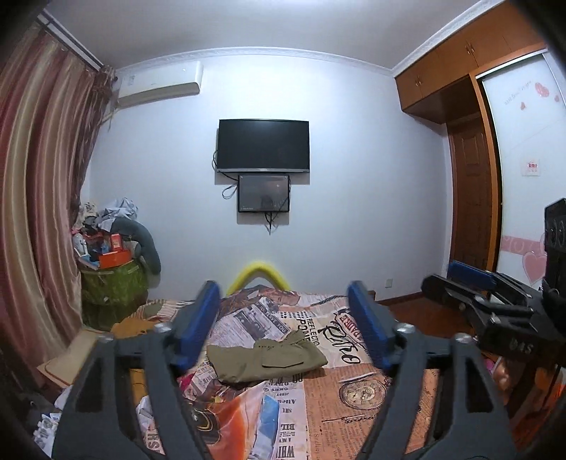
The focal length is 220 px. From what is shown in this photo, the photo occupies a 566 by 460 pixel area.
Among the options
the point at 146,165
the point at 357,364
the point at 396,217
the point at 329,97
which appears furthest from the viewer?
the point at 396,217

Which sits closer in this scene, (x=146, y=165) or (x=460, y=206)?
(x=146, y=165)

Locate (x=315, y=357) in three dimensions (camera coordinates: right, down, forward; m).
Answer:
(0.089, 0.374, 0.545)

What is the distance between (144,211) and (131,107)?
1.042 meters

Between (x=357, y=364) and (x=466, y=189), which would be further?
(x=466, y=189)

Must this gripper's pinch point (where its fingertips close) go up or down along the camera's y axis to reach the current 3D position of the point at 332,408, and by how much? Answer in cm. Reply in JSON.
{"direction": "down", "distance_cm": 38.9}

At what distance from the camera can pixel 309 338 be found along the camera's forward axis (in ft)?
2.517

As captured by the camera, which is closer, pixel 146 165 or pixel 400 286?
pixel 146 165

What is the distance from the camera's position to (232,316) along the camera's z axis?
2.858 feet

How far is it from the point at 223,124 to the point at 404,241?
1.993m

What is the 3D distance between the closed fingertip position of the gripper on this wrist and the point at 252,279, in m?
1.677

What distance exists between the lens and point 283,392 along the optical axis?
44.9cm

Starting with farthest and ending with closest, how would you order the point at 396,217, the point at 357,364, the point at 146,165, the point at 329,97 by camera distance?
the point at 396,217, the point at 329,97, the point at 146,165, the point at 357,364

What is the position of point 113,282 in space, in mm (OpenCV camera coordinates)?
(-1205, 384, 1154)

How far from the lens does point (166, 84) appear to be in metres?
1.352

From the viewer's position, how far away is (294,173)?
5.676 feet

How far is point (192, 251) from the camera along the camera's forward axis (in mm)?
1671

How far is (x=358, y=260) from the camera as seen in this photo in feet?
6.210

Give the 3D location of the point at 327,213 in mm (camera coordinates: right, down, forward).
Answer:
(363, -121, 1803)

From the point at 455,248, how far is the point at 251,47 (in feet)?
9.710

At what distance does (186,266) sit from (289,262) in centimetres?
86.7

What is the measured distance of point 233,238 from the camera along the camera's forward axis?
171.3cm

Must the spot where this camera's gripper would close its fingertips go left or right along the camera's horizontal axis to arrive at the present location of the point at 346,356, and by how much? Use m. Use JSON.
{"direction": "right", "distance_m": 0.203}

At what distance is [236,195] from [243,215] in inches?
6.46

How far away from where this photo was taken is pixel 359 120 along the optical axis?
69.43 inches

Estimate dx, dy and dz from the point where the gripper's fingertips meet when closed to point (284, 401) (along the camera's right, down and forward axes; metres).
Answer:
(0.000, 0.387, 0.275)

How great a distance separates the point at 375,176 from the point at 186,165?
5.409 ft
